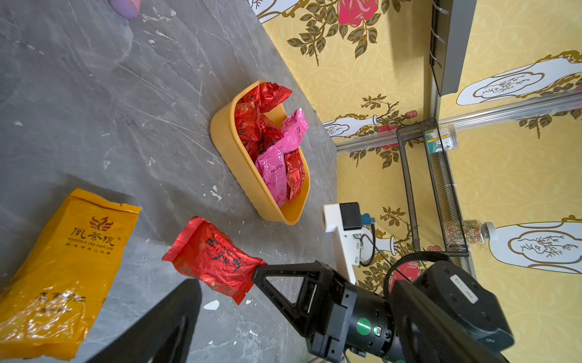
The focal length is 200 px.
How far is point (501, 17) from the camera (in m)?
0.492
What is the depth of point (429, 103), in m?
0.739
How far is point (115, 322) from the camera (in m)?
0.198
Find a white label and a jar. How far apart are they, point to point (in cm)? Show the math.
White label: pixel (455, 279), depth ≈ 18.2 cm
Jar: pixel (479, 232), depth ≈ 55.3 cm
Gap in the image plane ≈ 37.0 cm
Depth gap = 55.3 - 18.2 = 37.1 cm
Distance = √(gap in the image plane² + depth gap²) = √(37.0² + 37.1²) = 52.4 cm
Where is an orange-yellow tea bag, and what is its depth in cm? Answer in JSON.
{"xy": [53, 296], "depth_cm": 14.3}
